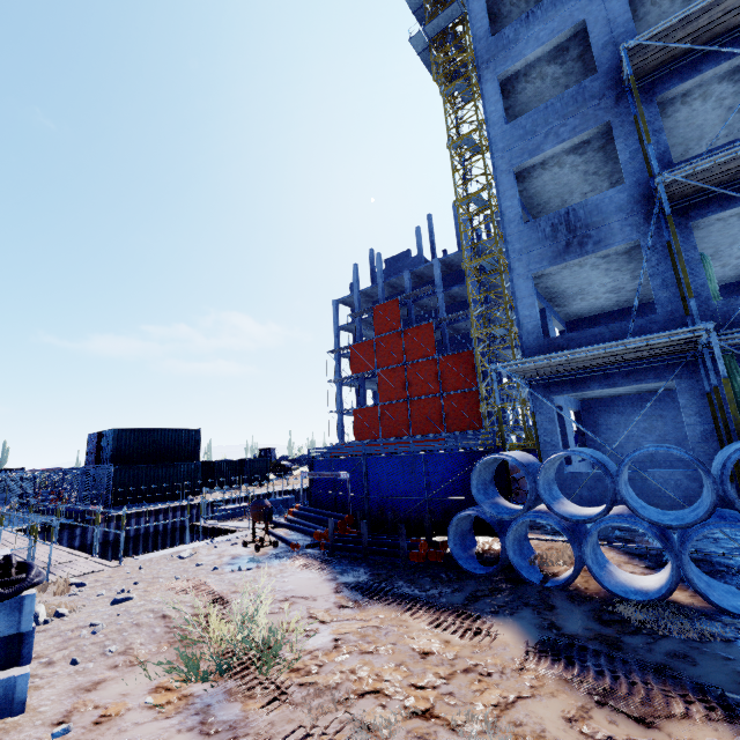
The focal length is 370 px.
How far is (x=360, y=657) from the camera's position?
4.57 m

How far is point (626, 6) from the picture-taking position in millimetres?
11305

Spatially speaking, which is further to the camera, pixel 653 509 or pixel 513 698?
pixel 653 509

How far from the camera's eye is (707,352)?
25.5ft

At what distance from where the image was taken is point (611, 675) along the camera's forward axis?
392 cm

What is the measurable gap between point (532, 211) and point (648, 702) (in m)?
16.7

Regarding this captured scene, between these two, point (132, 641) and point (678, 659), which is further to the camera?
point (132, 641)

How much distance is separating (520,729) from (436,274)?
41857mm

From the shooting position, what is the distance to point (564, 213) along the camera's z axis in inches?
456

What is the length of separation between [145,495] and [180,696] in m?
24.8

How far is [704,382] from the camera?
8.86 meters

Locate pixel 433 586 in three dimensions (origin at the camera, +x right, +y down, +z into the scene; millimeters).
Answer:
(1184, 4072, 6949)

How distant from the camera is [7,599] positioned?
3984 mm

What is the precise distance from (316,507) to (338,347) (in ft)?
125

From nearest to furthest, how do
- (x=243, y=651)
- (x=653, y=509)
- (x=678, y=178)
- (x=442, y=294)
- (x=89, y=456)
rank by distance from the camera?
(x=243, y=651) < (x=653, y=509) < (x=678, y=178) < (x=89, y=456) < (x=442, y=294)

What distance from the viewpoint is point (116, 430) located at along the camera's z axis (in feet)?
83.6

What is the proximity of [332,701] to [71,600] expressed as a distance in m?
6.47

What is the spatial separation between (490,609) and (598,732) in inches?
100

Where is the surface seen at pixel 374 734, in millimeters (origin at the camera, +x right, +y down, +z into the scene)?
(37, 3328, 3375)

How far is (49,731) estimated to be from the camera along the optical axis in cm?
368

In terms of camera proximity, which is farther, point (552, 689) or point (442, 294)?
point (442, 294)

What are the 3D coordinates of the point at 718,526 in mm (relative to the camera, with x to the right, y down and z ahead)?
(4799, 2157, 5094)

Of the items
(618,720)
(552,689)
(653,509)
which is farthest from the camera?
(653,509)
